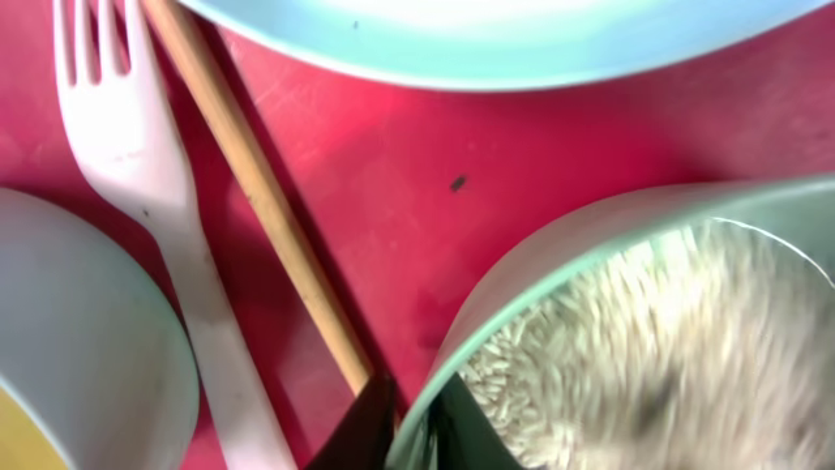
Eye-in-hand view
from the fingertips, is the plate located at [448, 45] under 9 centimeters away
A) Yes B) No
A
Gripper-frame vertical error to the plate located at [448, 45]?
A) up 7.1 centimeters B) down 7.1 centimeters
A
